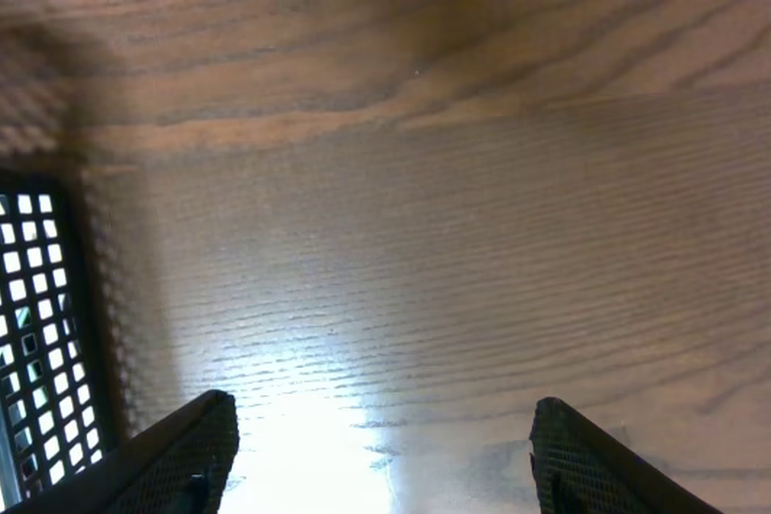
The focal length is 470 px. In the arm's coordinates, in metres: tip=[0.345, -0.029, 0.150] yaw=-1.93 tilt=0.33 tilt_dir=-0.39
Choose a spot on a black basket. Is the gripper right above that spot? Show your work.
Black basket: pixel (0, 243)
Spot straight below the gripper: (379, 293)
Offset right in the picture ~ -0.157 m
Offset up in the picture ~ 0.030 m
Picture right, in the arm's axes = (cos(yaw), sin(yaw)) = (cos(-1.93), sin(-1.93)) = (-0.352, -0.936)
Picture up, in the arm's axes = (-sin(yaw), cos(yaw)) = (0.936, -0.352)
Move = offset right * picture right + offset up * picture up = -0.157 * (-0.352, -0.936) + 0.030 * (0.936, -0.352) = (0.083, 0.136) m
Target = tip + move = (0.345, -0.029) + (0.083, 0.136) = (0.428, 0.107) m
Distance to move = sqrt(0.083**2 + 0.136**2) = 0.159 m
Lined up (within 0.02 m)? 0.159 >= 0.02, so no
